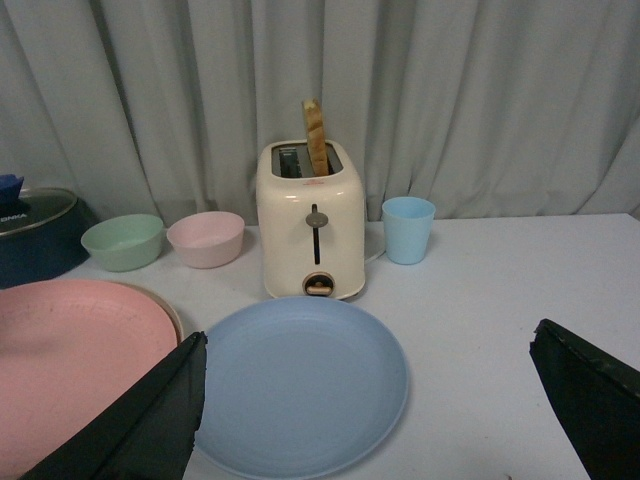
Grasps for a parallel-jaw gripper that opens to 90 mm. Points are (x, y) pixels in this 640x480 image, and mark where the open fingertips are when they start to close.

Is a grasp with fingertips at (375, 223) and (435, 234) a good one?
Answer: Yes

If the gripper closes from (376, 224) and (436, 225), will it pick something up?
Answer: Yes

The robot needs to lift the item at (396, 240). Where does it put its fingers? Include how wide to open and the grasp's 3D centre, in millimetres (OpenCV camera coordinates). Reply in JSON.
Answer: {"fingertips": [[376, 219], [437, 226]], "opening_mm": 90, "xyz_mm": [129, -33, 596]}

